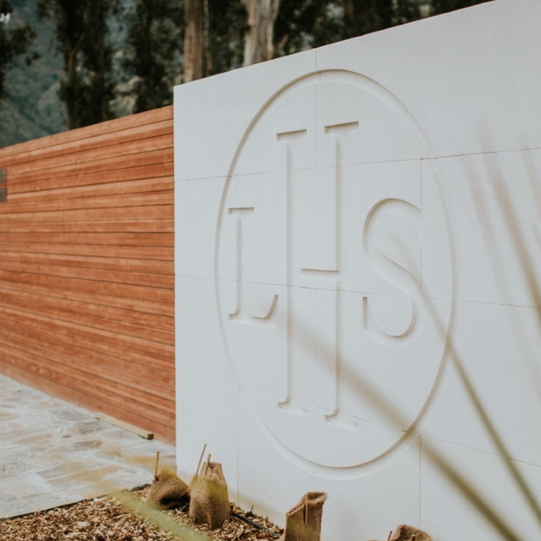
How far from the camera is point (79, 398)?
6.73 metres

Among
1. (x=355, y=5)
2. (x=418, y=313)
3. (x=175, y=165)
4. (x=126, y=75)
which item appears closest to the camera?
(x=418, y=313)

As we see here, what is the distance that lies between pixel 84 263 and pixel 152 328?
4.27 feet

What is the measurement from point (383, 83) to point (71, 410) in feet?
15.0

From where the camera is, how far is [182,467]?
4670 mm

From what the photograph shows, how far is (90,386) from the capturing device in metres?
6.55

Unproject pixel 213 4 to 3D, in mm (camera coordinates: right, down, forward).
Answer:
(-1821, -8516, 23915)

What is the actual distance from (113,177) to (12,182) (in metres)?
2.38

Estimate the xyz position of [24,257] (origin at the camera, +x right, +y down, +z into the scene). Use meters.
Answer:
(-2.53, -0.13, 7.75)

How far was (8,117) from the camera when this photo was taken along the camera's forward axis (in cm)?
3846

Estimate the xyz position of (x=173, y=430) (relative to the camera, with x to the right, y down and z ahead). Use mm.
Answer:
(-705, 1158, 5424)

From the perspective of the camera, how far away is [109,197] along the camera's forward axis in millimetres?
6107

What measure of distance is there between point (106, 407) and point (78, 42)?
21.2m

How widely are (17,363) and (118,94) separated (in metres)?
21.3

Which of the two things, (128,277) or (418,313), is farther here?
(128,277)

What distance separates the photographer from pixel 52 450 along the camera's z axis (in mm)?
5412

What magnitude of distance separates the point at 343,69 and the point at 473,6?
2.51 feet

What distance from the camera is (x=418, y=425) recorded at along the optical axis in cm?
306

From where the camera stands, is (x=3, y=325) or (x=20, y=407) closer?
(x=20, y=407)

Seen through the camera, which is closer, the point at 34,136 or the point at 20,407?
the point at 20,407

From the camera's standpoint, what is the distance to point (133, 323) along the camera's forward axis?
5848 millimetres

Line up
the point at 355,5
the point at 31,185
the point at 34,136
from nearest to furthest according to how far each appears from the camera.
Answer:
the point at 31,185 → the point at 355,5 → the point at 34,136

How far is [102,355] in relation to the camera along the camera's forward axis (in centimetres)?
632
